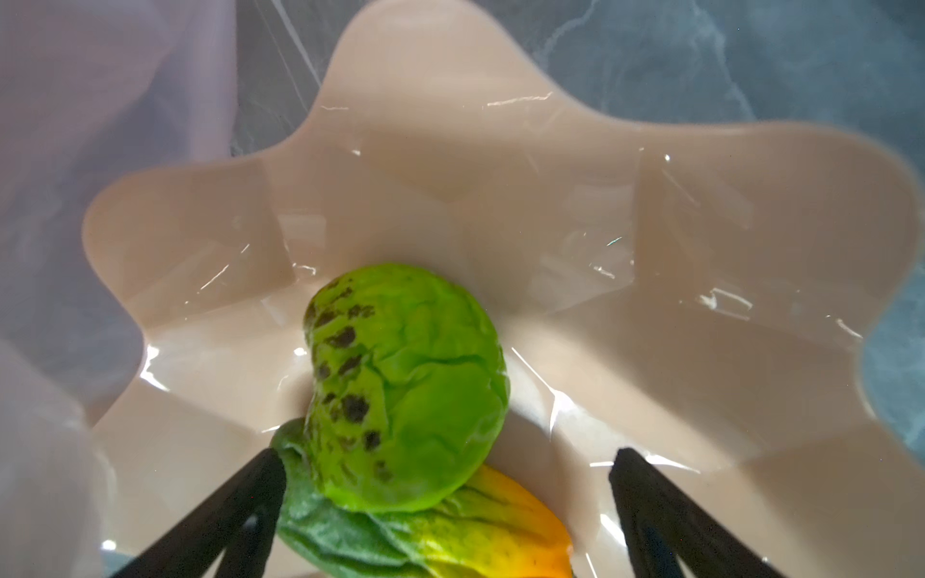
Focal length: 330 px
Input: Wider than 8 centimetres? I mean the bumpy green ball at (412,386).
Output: nope
